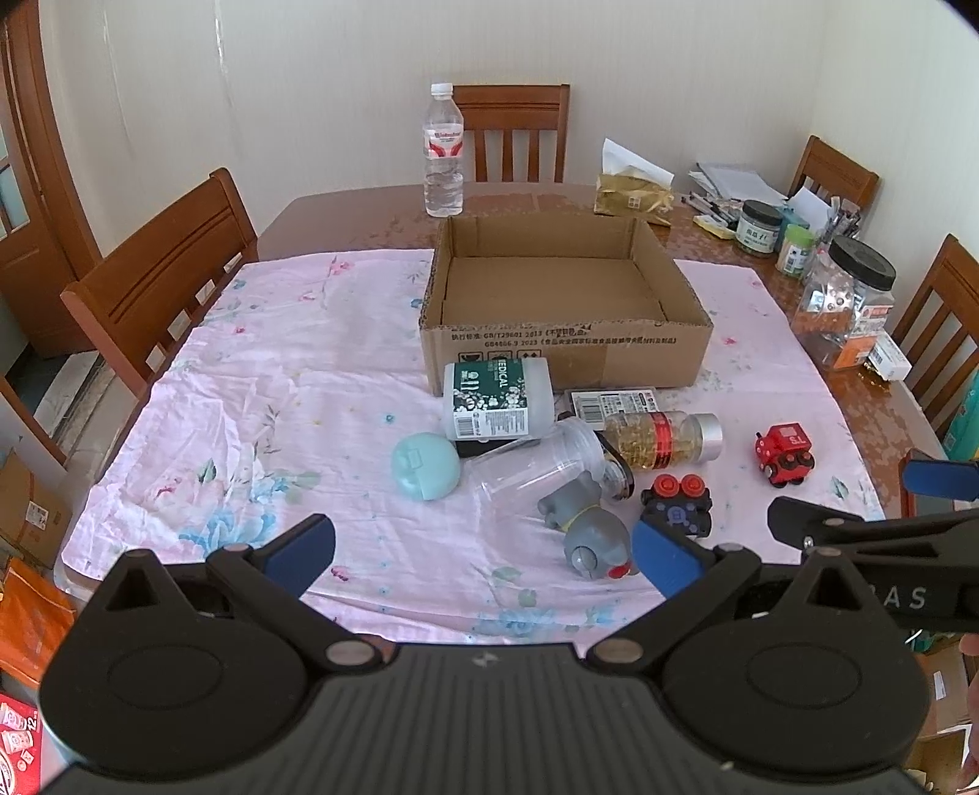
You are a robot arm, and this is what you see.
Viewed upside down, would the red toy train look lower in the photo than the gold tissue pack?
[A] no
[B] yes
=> A
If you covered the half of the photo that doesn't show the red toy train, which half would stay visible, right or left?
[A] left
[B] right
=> B
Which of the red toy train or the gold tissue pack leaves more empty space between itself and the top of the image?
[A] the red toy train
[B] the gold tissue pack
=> A
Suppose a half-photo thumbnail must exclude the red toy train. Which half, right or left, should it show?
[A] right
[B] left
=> B
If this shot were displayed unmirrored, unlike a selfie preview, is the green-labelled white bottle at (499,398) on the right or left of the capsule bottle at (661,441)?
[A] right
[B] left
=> B
